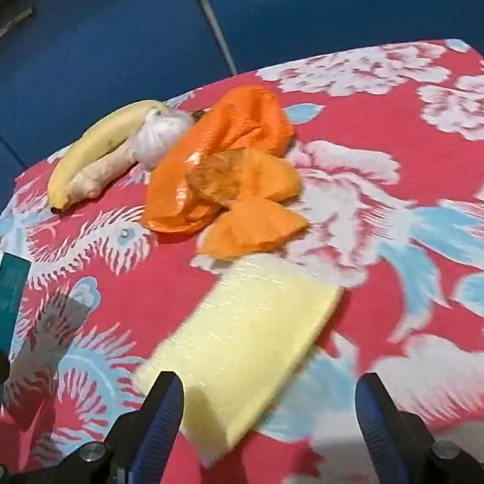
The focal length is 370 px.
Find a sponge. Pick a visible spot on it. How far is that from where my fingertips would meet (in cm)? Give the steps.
Where the fingertips would meet: at (274, 386), depth ≈ 12.9 cm
Sponge: at (245, 332), depth ≈ 14.2 cm
Forward = object depth − fingertip depth = 14.2 − 12.9 = 1.3 cm
Right of the fingertips ≈ -1.1 cm
Down from the fingertips ≈ -1.8 cm
Distance = √(forward² + right² + down²) = √(1.3² + (-1.1)² + (-1.8)²) = 2.5 cm
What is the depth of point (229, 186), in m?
0.195
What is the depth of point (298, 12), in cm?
40.8
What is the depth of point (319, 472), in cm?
12.4
